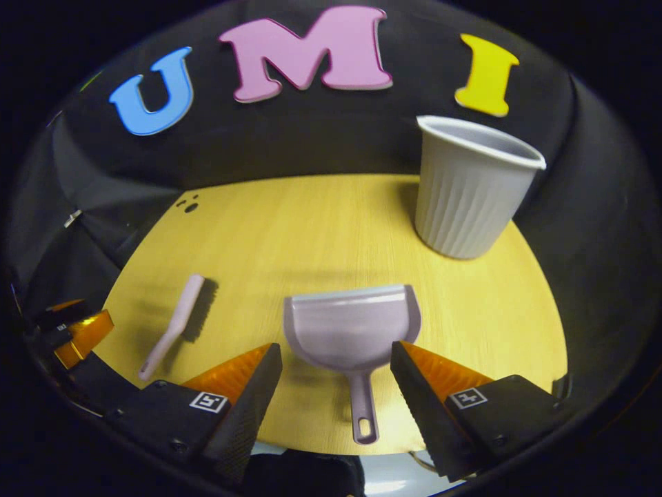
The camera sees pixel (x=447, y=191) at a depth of 293 millimetres.
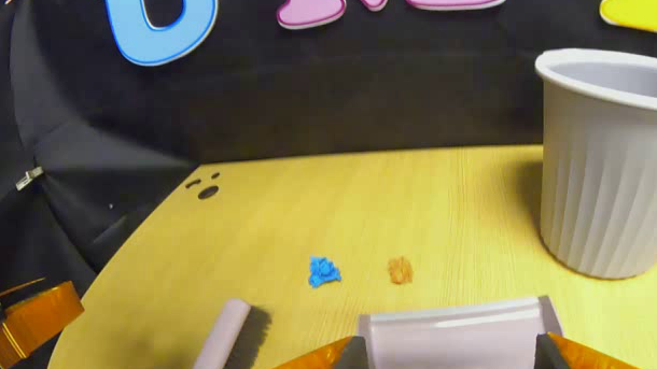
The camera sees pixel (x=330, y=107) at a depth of 647 millimetres.
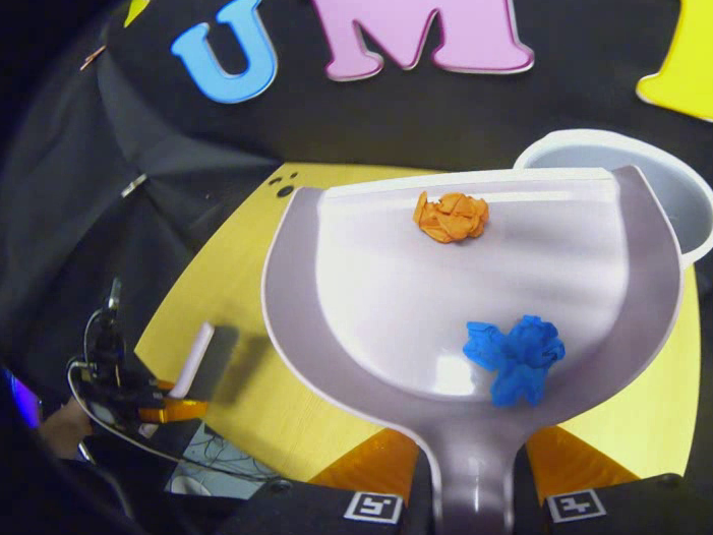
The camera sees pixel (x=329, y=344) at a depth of 171 millimetres.
